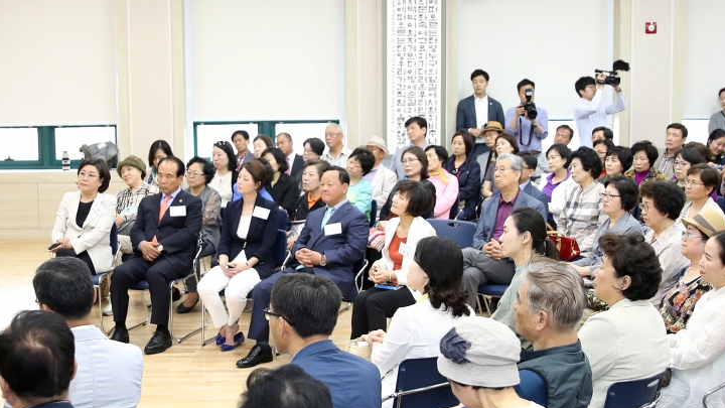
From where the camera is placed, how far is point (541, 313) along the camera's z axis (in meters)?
3.56

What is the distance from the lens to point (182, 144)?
1275 cm

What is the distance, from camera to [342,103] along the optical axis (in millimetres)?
13090

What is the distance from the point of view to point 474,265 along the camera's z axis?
6860 millimetres

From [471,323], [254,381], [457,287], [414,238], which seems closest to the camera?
[254,381]

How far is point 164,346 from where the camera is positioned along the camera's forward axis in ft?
23.7

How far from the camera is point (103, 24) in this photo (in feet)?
41.7

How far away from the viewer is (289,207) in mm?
9469

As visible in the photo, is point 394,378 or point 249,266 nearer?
point 394,378

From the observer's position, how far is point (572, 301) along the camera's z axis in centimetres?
357

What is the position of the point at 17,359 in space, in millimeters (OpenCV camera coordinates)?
(-872, 391, 2614)

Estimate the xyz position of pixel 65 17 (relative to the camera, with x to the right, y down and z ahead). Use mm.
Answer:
(-3567, -2236, 12688)

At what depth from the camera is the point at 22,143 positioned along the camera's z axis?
12.9 metres

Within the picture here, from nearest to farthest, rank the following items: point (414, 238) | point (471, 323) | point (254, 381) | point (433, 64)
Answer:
point (254, 381) → point (471, 323) → point (414, 238) → point (433, 64)

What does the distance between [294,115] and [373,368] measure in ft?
32.5

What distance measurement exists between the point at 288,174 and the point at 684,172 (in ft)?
11.2

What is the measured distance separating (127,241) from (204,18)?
572 cm

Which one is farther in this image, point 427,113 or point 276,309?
point 427,113

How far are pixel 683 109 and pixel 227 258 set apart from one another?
25.9 ft

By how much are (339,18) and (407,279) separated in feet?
28.0

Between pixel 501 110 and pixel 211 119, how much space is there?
11.5 feet

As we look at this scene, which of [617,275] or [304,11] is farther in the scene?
[304,11]

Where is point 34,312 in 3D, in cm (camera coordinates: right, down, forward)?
(-94, 31, 299)
